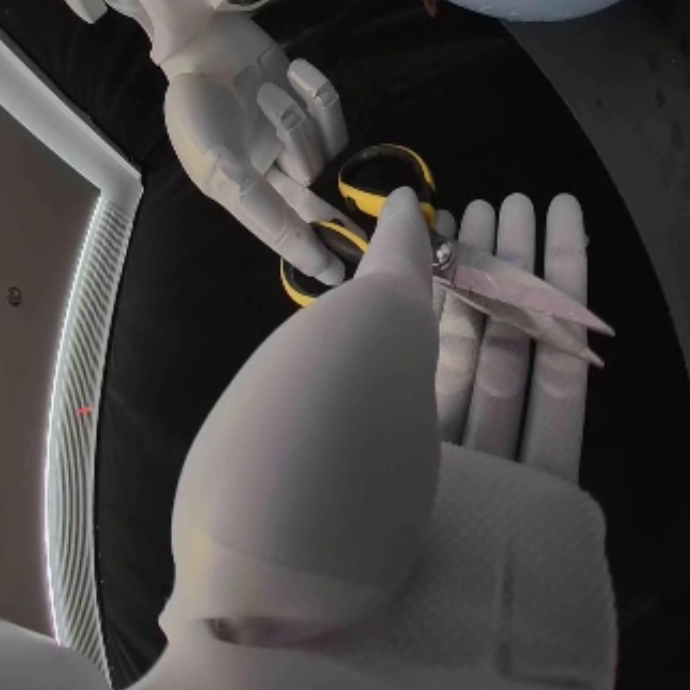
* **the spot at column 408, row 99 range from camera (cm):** 66.7
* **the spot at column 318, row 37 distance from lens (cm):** 91.8
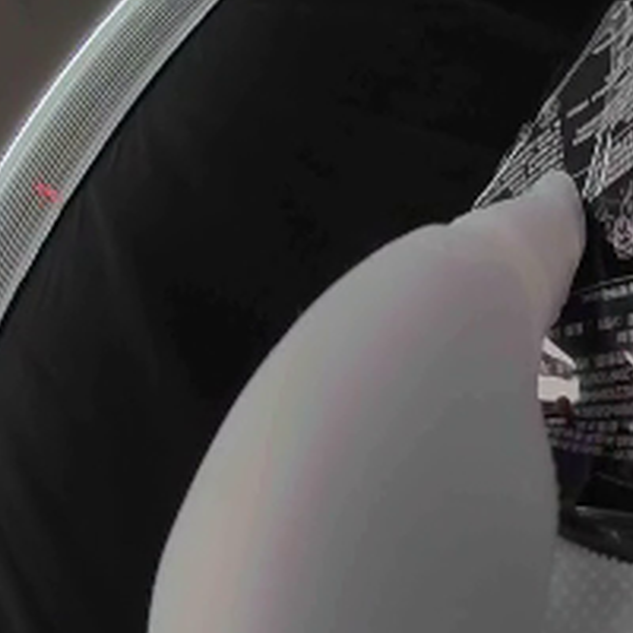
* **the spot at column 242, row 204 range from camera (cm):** 97.2
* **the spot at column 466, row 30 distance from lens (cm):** 95.5
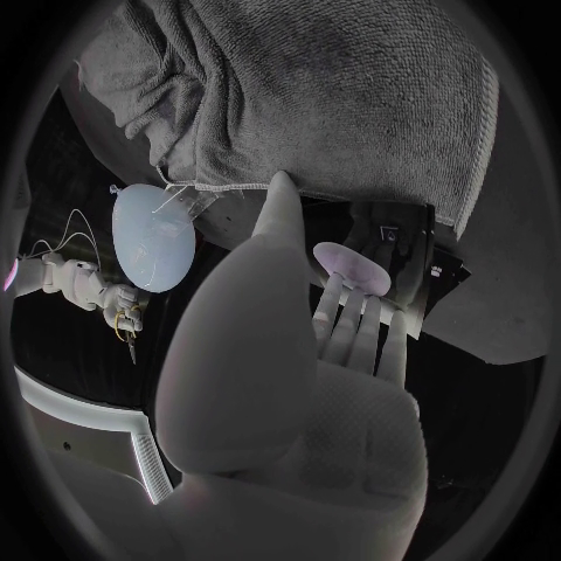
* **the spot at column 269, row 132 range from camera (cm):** 7.8
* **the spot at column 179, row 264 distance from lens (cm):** 28.9
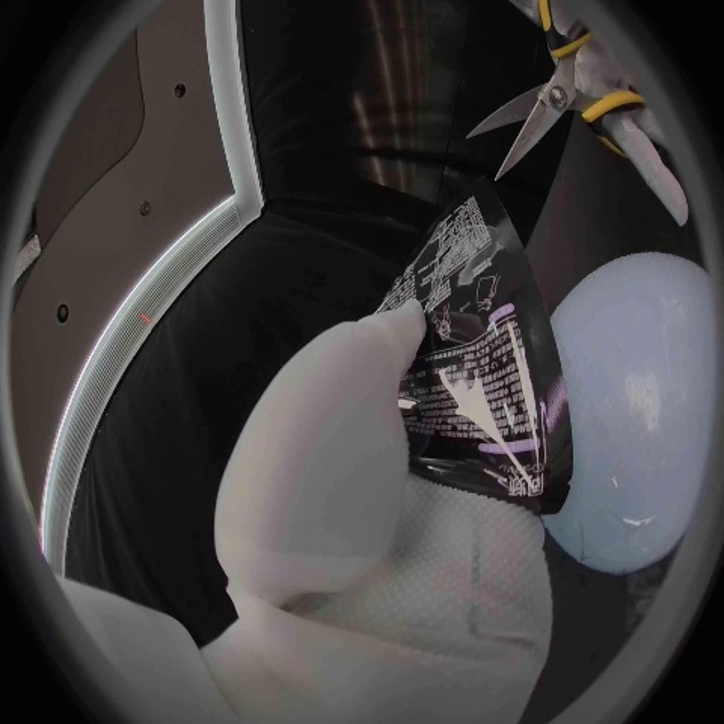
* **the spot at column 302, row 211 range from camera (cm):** 126.8
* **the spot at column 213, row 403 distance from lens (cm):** 66.2
